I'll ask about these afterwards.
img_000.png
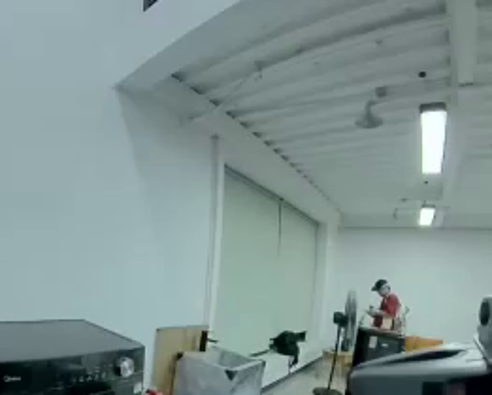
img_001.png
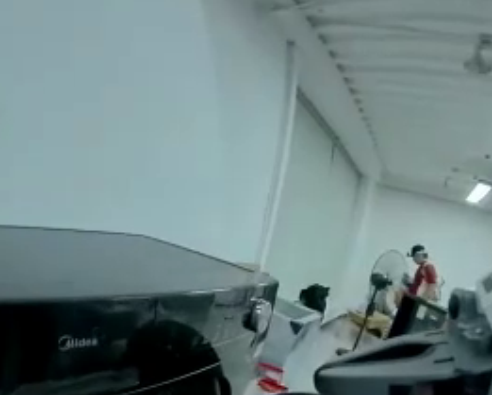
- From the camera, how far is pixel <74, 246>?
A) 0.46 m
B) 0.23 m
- A) 0.46 m
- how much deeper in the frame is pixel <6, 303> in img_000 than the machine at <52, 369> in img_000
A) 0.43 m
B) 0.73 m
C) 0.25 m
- A) 0.43 m
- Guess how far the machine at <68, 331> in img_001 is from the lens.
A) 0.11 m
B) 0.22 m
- B) 0.22 m
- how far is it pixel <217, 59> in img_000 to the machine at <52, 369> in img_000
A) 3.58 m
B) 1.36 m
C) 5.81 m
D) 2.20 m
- D) 2.20 m
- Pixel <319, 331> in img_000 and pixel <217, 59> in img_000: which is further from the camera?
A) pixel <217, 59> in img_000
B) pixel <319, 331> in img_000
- B) pixel <319, 331> in img_000
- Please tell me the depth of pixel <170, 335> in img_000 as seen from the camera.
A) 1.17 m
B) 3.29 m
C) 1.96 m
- C) 1.96 m
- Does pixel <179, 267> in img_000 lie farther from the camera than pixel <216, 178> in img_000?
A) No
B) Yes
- A) No
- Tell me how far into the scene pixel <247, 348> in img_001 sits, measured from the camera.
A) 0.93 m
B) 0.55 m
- B) 0.55 m
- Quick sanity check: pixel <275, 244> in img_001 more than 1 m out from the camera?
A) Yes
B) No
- A) Yes
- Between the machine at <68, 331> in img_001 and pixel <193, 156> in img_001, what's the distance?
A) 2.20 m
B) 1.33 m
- B) 1.33 m
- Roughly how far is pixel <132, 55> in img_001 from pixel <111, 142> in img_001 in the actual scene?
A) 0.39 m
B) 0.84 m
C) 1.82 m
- A) 0.39 m
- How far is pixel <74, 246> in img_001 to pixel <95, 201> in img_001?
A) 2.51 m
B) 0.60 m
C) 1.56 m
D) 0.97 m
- B) 0.60 m
